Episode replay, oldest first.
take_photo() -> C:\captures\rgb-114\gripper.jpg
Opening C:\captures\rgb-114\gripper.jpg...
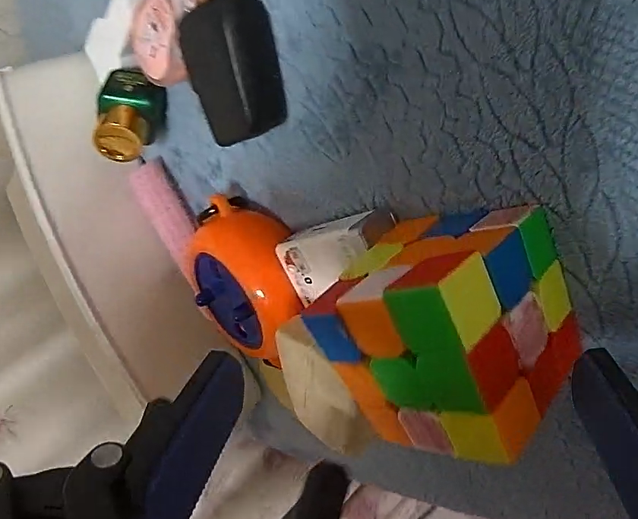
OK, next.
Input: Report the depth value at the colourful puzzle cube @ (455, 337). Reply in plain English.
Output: Depth: 106 mm.
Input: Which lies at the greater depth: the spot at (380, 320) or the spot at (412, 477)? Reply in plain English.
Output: The spot at (412, 477) sits farther back.
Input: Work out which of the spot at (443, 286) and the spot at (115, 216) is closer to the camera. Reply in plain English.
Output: The spot at (443, 286) is nearer the lens.
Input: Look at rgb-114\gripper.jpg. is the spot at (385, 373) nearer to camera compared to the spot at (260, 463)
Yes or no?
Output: Yes
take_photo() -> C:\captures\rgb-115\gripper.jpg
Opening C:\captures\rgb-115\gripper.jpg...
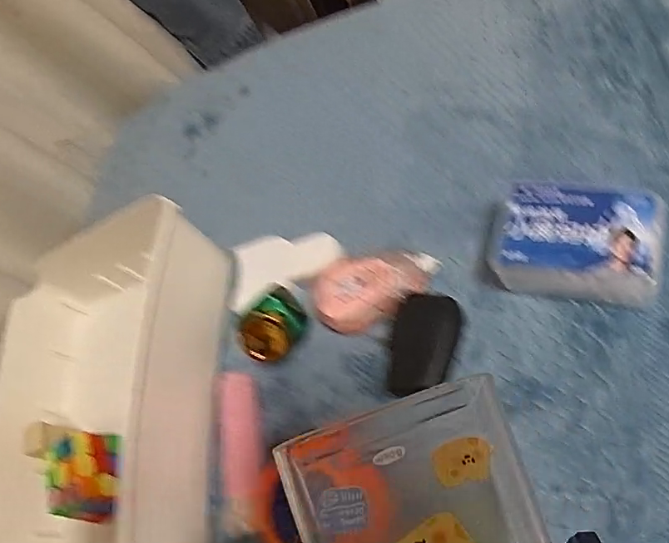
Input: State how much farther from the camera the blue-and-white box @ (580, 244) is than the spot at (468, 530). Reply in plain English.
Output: By about 160 mm.
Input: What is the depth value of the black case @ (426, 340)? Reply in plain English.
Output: The black case @ (426, 340) sits about 272 mm away.
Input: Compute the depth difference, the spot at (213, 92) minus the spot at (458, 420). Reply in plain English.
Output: Roughly 466 mm farther from the camera.
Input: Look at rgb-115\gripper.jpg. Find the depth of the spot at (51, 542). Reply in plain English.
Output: That's 399 mm.
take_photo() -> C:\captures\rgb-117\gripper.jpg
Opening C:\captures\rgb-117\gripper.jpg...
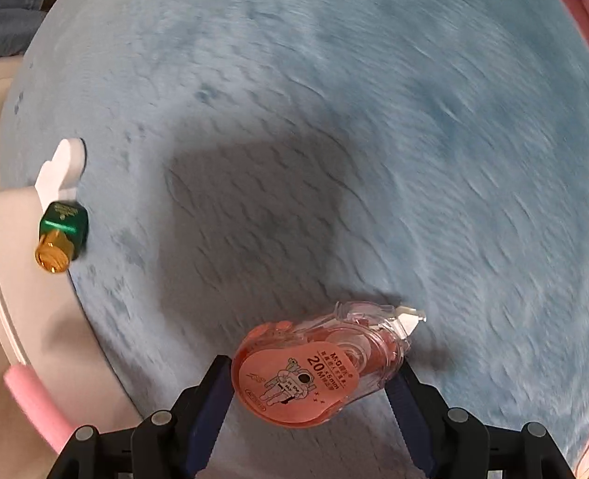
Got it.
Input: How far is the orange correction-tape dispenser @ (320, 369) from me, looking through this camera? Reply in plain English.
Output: Its depth is about 84 mm.
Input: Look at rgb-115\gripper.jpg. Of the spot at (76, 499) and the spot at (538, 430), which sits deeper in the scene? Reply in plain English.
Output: That would be the spot at (76, 499).
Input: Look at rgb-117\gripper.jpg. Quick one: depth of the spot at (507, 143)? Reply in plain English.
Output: That's 74 mm.
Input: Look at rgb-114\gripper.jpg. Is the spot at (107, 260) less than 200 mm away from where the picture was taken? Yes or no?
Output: No
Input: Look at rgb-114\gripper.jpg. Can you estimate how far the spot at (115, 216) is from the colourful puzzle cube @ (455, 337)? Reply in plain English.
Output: Looks like 262 mm.
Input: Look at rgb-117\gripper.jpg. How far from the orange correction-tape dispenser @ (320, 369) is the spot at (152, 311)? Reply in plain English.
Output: Just about 116 mm.
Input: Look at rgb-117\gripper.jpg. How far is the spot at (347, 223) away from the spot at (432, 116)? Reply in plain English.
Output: Around 49 mm.
